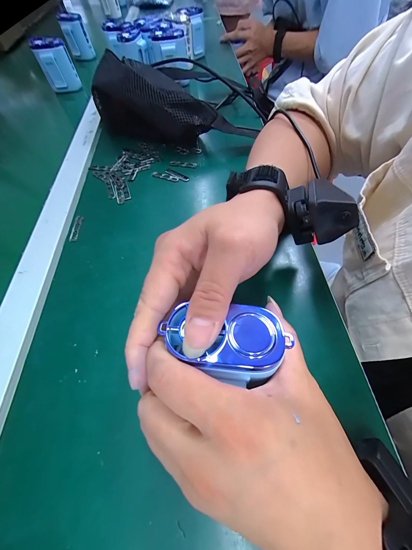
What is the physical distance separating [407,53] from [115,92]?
1.152ft

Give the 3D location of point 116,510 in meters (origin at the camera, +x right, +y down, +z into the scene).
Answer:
(-0.061, 0.161, 0.152)

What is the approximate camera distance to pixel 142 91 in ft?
1.027

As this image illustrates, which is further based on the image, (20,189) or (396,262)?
(20,189)

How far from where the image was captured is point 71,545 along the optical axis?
0.472 feet

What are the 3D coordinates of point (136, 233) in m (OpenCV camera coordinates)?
(-0.089, -0.052, 0.282)

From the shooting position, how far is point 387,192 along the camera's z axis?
18.6cm

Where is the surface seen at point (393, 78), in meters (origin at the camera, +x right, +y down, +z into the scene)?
(0.145, -0.151, 0.171)

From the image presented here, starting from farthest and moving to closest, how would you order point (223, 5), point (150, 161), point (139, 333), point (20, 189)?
point (223, 5) → point (20, 189) → point (150, 161) → point (139, 333)

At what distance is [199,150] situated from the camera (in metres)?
0.358

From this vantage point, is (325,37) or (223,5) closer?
(325,37)

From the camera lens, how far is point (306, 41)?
2.065 ft

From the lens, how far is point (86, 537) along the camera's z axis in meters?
0.146

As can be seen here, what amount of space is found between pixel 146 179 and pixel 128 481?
1.124 ft

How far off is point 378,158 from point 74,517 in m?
0.367

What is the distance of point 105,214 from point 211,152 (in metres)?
0.192

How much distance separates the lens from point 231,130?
0.340 m

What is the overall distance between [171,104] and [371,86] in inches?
9.40

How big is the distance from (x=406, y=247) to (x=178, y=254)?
157 mm

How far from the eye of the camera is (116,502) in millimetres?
153

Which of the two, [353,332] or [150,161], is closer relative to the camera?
[353,332]

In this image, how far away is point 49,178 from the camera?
0.776 m

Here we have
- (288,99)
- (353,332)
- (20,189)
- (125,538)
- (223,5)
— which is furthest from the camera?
(223,5)
